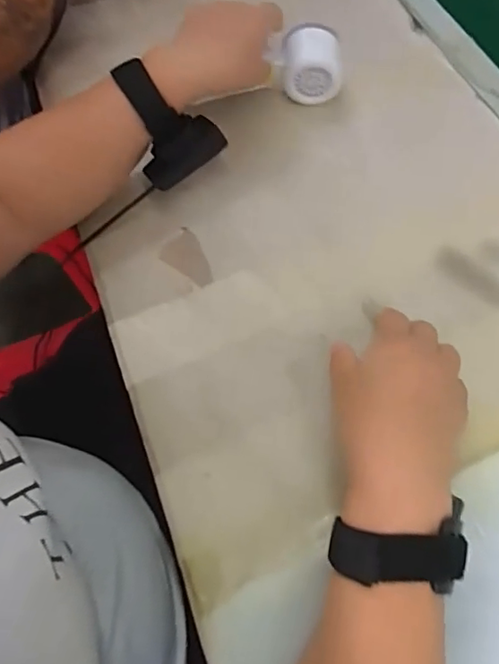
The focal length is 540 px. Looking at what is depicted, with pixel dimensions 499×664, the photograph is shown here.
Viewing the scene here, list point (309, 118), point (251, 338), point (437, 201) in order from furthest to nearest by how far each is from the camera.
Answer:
1. point (309, 118)
2. point (437, 201)
3. point (251, 338)

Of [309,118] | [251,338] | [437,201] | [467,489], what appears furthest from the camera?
[309,118]

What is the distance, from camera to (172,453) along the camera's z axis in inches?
15.34

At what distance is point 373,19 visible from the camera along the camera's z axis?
0.552 metres

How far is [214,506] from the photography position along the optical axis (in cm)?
37.3

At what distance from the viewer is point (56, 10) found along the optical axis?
0.484 m

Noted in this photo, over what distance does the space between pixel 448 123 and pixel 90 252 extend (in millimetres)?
351

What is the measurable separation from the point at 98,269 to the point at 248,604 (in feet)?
0.892

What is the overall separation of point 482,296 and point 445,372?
0.394 feet

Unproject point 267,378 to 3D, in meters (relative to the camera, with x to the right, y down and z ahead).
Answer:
(0.014, 0.033, 0.401)

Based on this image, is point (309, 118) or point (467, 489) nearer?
point (467, 489)

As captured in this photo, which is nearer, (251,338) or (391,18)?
(251,338)

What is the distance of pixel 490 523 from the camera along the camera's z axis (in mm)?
354

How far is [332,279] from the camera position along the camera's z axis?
43.2cm

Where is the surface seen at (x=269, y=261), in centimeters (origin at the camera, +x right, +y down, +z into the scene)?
(1.7, -5.9, 44.3)

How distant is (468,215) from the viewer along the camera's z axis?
44.8 cm

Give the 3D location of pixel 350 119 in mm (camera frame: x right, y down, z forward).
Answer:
(99, -209, 502)

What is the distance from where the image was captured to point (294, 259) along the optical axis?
0.442 m

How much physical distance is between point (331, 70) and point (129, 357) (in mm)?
317

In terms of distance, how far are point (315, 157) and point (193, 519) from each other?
1.059ft

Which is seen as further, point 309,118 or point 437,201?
point 309,118

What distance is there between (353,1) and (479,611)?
588 mm

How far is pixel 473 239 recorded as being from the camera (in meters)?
0.438
